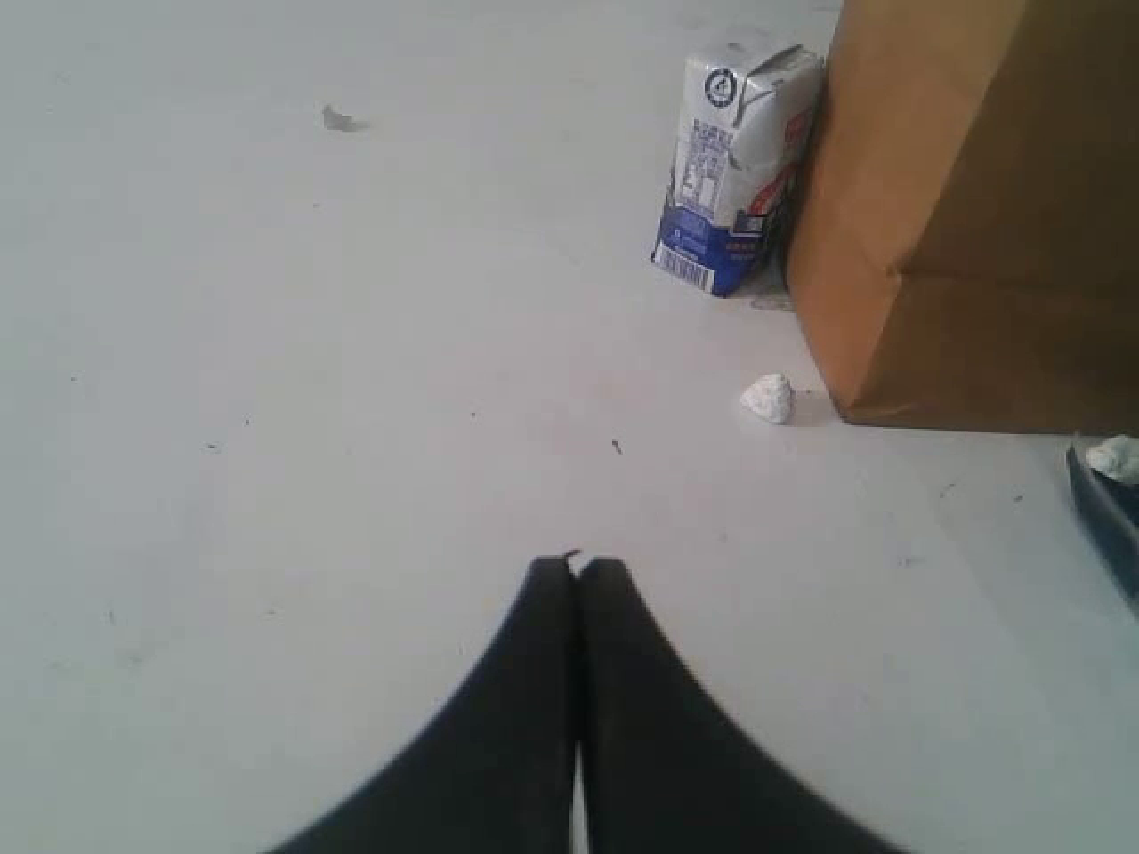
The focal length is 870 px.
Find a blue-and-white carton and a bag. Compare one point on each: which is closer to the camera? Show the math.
Blue-and-white carton: at (753, 84), depth ≈ 33.6 cm
Bag: at (963, 262), depth ≈ 28.6 cm
Comparison: 28.6 < 33.6
Answer: bag
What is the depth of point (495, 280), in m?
0.397
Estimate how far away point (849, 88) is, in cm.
31.6
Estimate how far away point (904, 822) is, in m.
0.232
